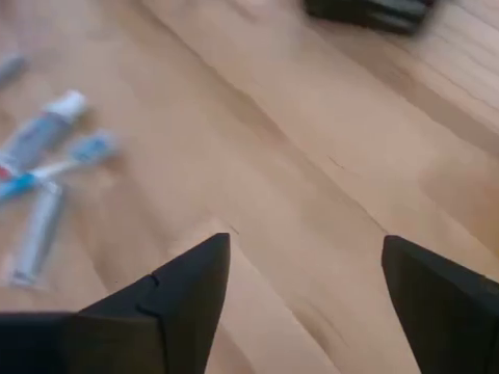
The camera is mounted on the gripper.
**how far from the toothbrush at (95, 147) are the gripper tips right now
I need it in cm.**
25.2 centimetres

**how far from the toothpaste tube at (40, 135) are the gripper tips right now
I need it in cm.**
29.9 centimetres

